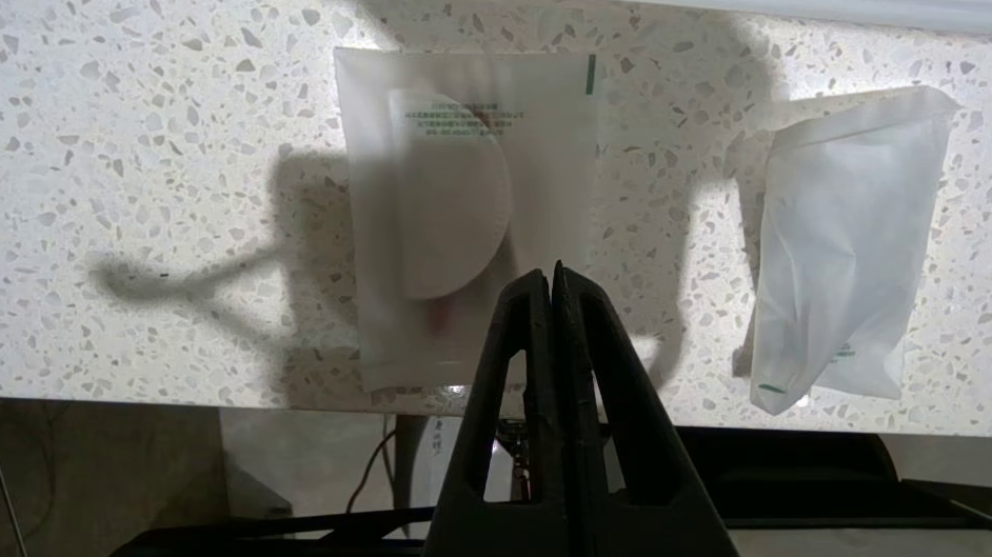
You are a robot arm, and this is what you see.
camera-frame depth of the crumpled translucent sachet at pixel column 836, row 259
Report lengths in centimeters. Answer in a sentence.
The range from the camera to the crumpled translucent sachet at pixel column 836, row 259 is 17.9 centimeters.
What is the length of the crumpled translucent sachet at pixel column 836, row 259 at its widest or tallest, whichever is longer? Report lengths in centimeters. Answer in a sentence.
Tip to tip, the crumpled translucent sachet at pixel column 836, row 259 measures about 8.2 centimeters.
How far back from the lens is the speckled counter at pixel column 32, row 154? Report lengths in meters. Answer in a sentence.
Along the camera's viewing axis, the speckled counter at pixel column 32, row 154 is 0.182 meters out.
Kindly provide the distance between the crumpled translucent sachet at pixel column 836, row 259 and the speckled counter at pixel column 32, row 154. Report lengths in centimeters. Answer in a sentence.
The distance from the crumpled translucent sachet at pixel column 836, row 259 to the speckled counter at pixel column 32, row 154 is 21.4 centimeters.
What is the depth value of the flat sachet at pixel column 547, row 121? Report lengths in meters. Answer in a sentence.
The distance between the lens and the flat sachet at pixel column 547, row 121 is 0.176 meters.
